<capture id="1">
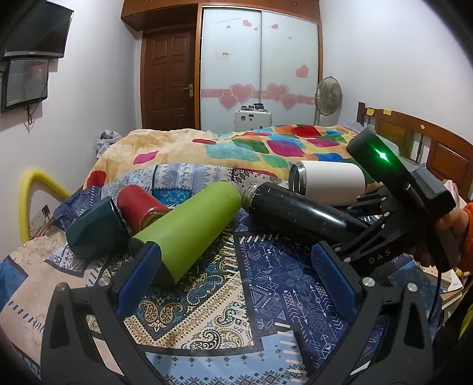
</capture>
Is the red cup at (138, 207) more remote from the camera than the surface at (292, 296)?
yes
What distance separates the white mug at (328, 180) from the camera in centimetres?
approximately 27.2 cm
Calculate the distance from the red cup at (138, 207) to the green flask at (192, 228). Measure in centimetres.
approximately 8.7 cm
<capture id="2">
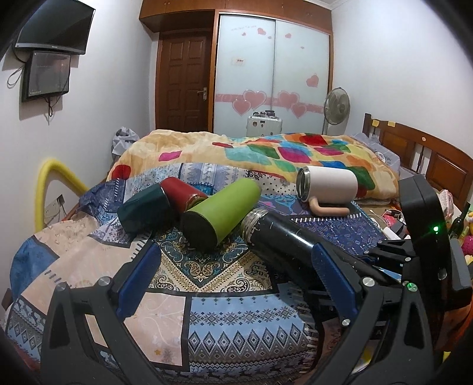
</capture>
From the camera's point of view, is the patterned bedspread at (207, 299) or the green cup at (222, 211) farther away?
the green cup
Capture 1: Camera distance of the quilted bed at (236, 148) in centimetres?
approximately 63.0 cm
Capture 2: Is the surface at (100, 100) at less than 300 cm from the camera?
yes
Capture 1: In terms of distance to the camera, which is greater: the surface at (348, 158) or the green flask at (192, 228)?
the surface at (348, 158)
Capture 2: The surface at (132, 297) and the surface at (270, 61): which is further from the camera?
the surface at (270, 61)
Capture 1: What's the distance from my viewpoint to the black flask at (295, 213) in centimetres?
approximately 20.2 cm
